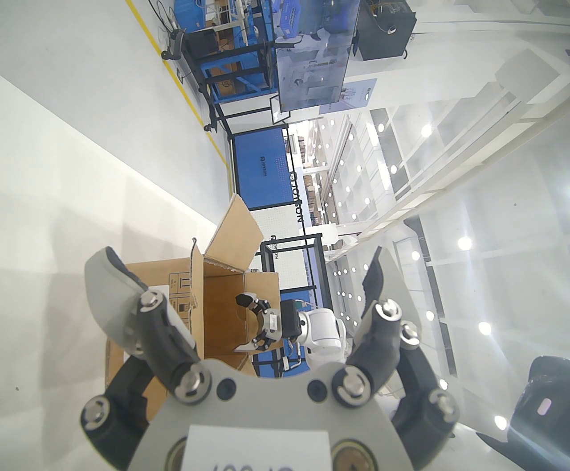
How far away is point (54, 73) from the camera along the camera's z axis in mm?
837

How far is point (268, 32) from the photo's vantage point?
2140 millimetres

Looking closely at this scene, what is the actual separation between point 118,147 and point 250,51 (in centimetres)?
187.8

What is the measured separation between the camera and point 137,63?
4.774 feet

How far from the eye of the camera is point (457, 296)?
437.2cm

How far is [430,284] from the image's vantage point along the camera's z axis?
4.96 m

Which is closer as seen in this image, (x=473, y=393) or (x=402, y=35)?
(x=402, y=35)

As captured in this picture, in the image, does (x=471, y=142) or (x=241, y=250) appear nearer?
(x=241, y=250)

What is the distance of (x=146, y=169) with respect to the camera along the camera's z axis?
1.44 metres

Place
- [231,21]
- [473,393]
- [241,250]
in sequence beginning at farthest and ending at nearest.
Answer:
[473,393], [231,21], [241,250]

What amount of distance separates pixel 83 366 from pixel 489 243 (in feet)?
18.65

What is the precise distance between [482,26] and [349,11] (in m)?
3.02

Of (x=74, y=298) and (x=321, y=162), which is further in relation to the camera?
(x=321, y=162)

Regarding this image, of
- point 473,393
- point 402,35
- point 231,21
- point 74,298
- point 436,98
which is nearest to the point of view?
point 74,298

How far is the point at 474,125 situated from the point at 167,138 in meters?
5.11

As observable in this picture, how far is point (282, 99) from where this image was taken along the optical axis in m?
2.76

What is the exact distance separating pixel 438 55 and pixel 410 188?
105.65 inches

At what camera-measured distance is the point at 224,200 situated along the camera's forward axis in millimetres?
3157

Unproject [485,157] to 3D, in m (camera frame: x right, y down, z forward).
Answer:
(4.055, -1.561, 3.786)

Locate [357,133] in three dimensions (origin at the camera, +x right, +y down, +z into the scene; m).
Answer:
(2.206, -2.750, 5.451)

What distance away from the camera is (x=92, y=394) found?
276 mm

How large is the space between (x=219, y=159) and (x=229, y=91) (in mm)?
950

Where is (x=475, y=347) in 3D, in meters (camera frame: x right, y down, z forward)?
(4.172, 2.223, 4.073)
